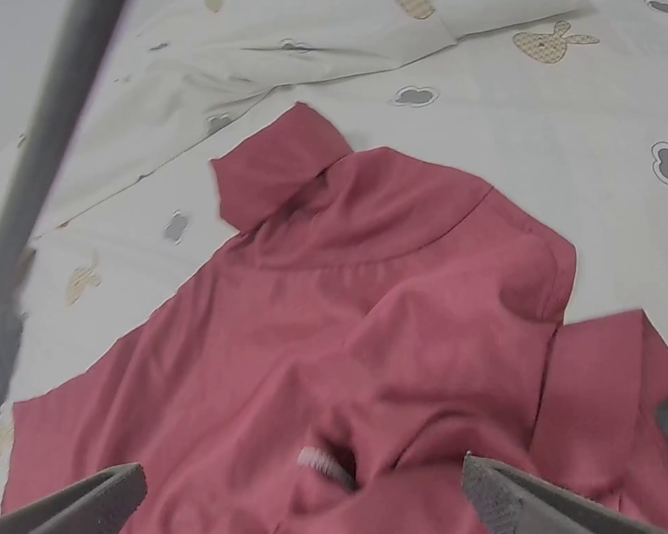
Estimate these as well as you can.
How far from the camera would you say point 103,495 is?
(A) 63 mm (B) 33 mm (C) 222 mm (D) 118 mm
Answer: (A)
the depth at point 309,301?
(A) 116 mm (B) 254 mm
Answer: (B)
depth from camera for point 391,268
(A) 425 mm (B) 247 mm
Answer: (B)
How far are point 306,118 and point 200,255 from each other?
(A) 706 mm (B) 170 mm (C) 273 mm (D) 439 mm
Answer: (B)
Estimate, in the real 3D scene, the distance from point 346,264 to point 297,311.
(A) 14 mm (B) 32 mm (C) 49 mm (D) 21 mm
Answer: (C)
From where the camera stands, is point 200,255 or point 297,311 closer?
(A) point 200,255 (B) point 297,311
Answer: (B)
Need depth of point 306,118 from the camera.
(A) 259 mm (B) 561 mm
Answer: (A)
